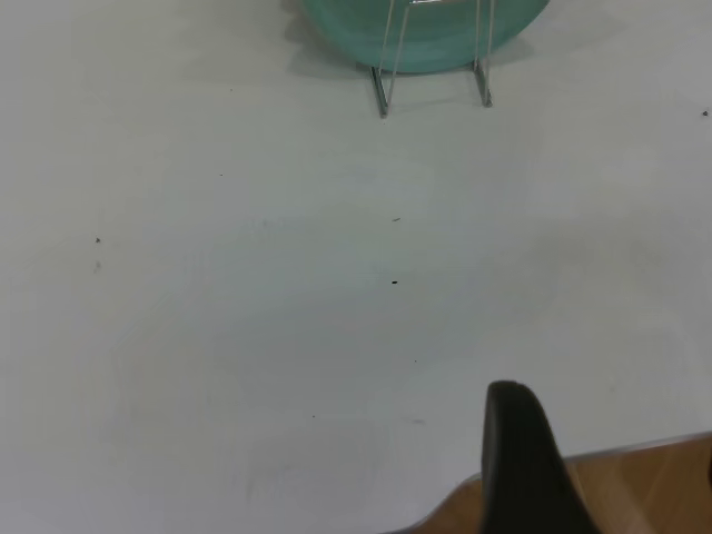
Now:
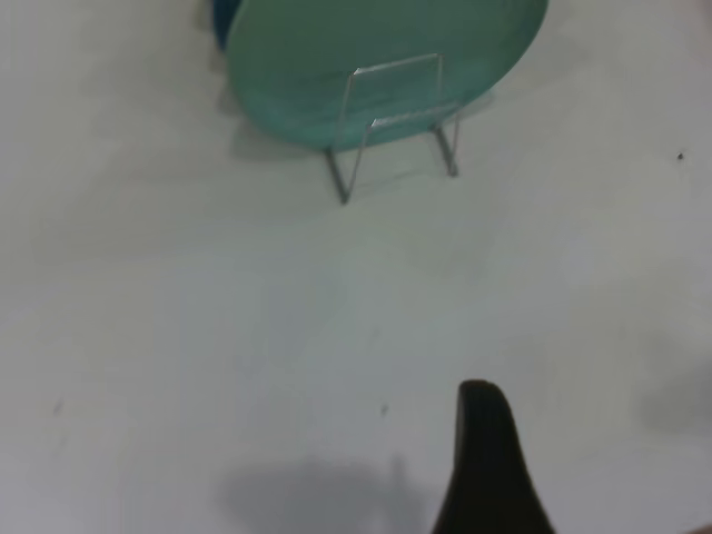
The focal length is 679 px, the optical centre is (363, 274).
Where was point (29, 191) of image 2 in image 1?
[109, 78]
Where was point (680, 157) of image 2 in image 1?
[704, 114]
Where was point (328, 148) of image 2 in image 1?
[374, 69]
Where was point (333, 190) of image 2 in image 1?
[374, 106]
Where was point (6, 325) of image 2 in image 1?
[65, 175]
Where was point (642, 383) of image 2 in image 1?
[654, 296]
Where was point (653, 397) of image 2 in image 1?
[664, 310]
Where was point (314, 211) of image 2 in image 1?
[354, 120]
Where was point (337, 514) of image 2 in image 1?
[336, 370]
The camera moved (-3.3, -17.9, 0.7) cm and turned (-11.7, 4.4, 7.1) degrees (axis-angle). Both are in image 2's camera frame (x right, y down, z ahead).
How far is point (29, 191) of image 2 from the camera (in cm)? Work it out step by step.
In image 1: (109, 78)
Lens distortion: small
Corrected for the turn = (109, 78) rotated by (11.7, -4.4, -7.1) degrees = (-11, -52)
Parallax in y = -52 − 191 = -243 px
Pixels from centre = -52 − 274 = -326 px
Depth = (focal length × move down − pixels from centre × move ahead) / parallax = (679 × (-17.9) − (-326) × 0.7) / (-243) = (-12154.1 − (-228.2)) / (-243) = -11925.9 / (-243) = 49.1 cm
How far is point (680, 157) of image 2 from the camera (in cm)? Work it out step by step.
In image 1: (704, 114)
Lens distortion: small
Corrected for the turn = (704, 114) rotated by (11.7, -4.4, -7.1) degrees = (633, -74)
Parallax in y = -74 − 157 = -231 px
Pixels from centre = -74 − 274 = -348 px
Depth = (focal length × move down − pixels from centre × move ahead) / parallax = (679 × (-17.9) − (-348) × 0.7) / (-231) = (-12154.1 − (-243.6)) / (-231) = -11910.5 / (-231) = 51.6 cm
